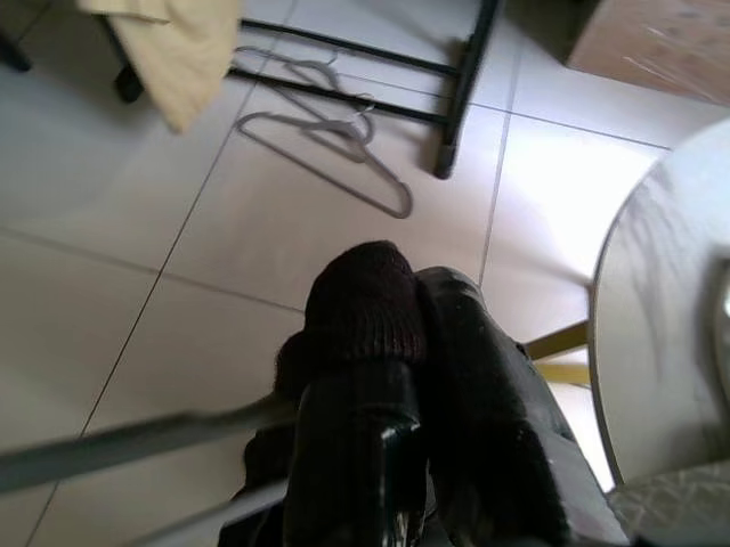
Which is farther out, the point at <711, 278> or the point at <146, 238>?
[A] the point at <711, 278>
[B] the point at <146, 238>
Answer:
B
For the point at <567, 45> and the point at <51, 258>, how much farther from the camera is the first?
[A] 114 mm
[B] 170 mm
[C] 252 mm
Answer:
B
Going by depth from the camera, is the point at <411, 365> the nearer one relative to the point at <148, 312>?
[A] Yes
[B] No
Answer:
A
Please estimate how far the point at <567, 45> lies from the point at <148, 312>.
[A] 459 mm
[B] 998 mm
[C] 4707 mm
[D] 2167 mm
Answer:
B
How far away does the point at <724, 214> sit from the point where this was shot?
[A] 389 mm
[B] 211 mm
Answer:
A
Estimate, in the real 3D scene, the distance from the point at <146, 238> to the point at <51, 258>.
[A] 169 mm
[B] 333 mm
[C] 86 mm
[D] 658 mm
Answer:
A
